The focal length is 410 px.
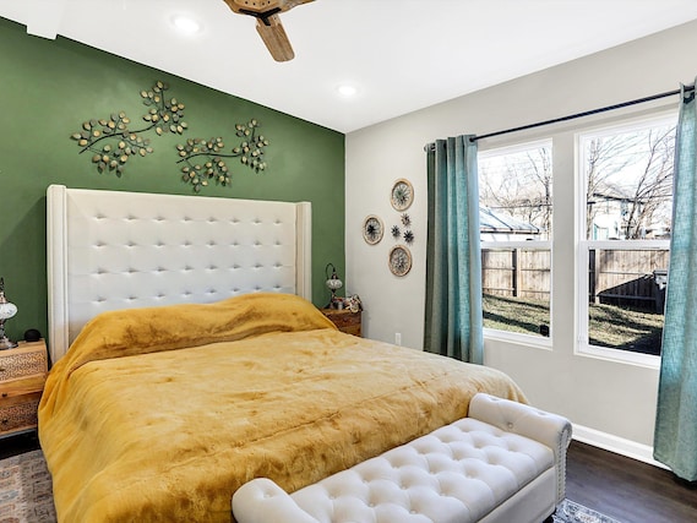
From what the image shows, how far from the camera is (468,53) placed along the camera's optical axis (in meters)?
2.82

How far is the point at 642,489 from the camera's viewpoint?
223 cm

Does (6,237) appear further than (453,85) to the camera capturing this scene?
No

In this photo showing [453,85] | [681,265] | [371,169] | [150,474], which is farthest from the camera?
[371,169]

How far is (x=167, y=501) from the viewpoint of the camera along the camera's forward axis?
1239mm

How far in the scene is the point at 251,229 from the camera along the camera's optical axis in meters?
3.75

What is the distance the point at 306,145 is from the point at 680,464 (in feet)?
12.5

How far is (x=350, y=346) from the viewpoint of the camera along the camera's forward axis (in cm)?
295

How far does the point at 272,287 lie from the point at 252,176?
1.06 meters

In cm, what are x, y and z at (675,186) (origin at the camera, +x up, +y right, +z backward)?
(43, 187, -234)

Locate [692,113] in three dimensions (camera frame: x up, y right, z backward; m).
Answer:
(0.82, 1.91, -2.28)

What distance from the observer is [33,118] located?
2.87 meters

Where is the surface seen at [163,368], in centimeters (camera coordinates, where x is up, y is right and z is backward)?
(-62, -107, -240)

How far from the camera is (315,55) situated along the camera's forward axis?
3.00m

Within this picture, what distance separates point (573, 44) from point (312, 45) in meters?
1.71

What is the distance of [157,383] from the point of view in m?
2.11

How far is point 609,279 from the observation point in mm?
2848

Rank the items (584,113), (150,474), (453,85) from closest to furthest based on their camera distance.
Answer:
(150,474) < (584,113) < (453,85)

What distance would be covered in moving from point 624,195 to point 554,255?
1.93 ft

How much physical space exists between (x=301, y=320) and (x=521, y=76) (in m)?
2.56

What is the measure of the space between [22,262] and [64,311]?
0.45 m

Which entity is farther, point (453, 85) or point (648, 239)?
point (453, 85)

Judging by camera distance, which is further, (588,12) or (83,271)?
(83,271)
